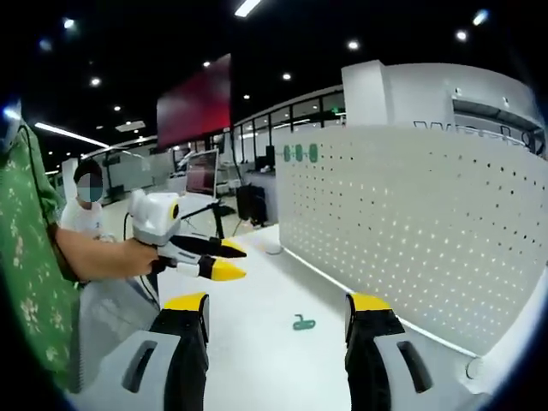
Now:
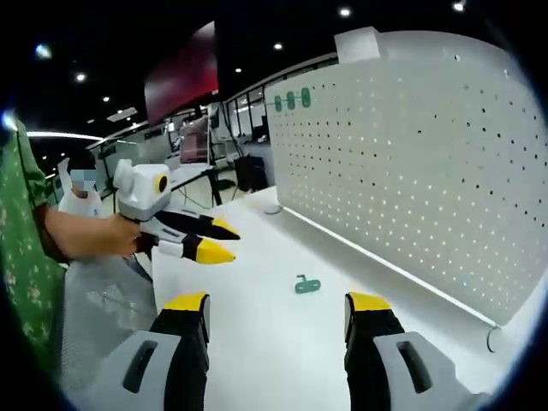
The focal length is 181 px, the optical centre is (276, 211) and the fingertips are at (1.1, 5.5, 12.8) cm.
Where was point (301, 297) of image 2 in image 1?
[298, 334]
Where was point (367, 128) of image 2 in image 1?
[367, 181]
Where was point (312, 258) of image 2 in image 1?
[308, 299]
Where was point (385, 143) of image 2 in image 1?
[383, 191]
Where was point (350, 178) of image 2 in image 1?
[348, 224]
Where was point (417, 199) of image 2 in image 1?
[408, 243]
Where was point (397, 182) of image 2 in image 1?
[391, 227]
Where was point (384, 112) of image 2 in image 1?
[384, 169]
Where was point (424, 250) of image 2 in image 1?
[412, 286]
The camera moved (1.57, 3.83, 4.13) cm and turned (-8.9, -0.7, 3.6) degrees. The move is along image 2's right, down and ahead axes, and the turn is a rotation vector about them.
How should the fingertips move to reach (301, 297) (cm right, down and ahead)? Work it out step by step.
Same point in image 1: (298, 334)
Lens distortion: too large to triangulate
Depth ≈ 27.9 cm
Right of the camera ≈ 4.1 cm
Down from the camera ≈ 14.5 cm
Offset = (right, down, depth) - fingertips = (4.1, 14.5, 27.9) - (1.1, 5.5, 12.8) = (3.0, 9.0, 15.1) cm
Is that point where the fingertips would close? no
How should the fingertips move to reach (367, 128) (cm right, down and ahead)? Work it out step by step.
Same point in image 1: (367, 181)
Lens distortion: too large to triangulate
Depth ≈ 24.7 cm
Right of the camera ≈ 14.9 cm
Down from the camera ≈ -13.7 cm
Offset = (right, down, depth) - fingertips = (14.9, -13.7, 24.7) - (1.1, 5.5, 12.8) = (13.8, -19.2, 11.9) cm
Is that point where the fingertips would close? no
